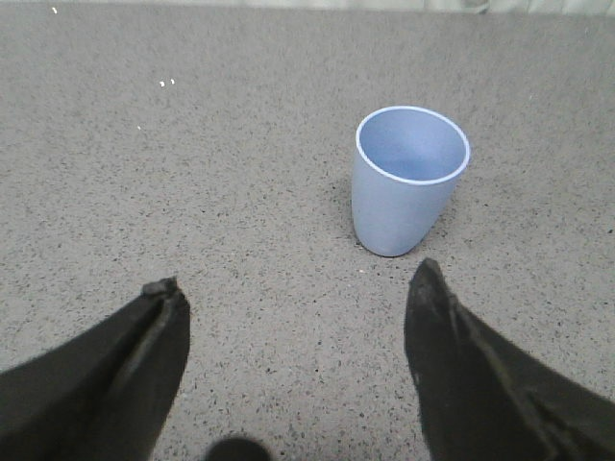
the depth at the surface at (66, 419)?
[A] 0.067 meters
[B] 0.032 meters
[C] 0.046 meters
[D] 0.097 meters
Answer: [A] 0.067 meters
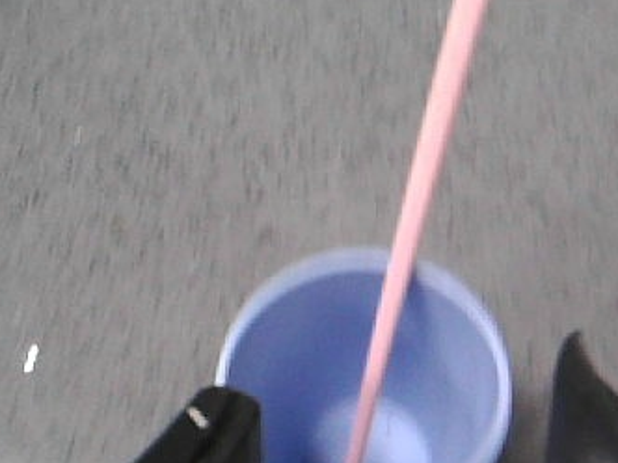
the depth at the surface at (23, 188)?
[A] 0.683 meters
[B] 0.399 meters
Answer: [B] 0.399 meters
